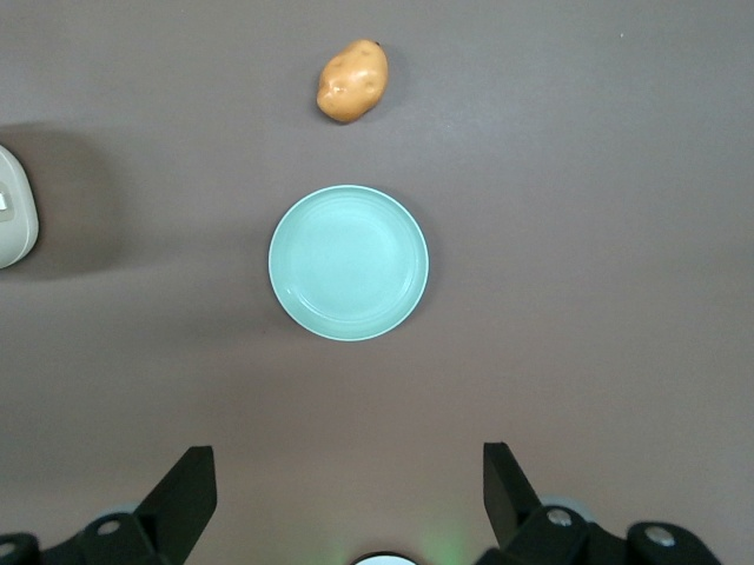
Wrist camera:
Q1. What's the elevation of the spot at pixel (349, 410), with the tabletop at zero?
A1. Its height is 0.0 cm.

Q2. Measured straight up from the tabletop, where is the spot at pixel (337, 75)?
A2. It's 4.9 cm up.

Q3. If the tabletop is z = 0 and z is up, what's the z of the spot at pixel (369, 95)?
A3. Its height is 4.3 cm.

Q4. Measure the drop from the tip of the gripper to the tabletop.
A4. The drop is 43.9 cm.

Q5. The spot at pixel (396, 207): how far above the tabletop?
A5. Its height is 1.9 cm.

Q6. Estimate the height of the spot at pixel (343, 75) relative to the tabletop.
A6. It's 5.0 cm up.

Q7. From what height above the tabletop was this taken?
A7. It's 57.6 cm up.

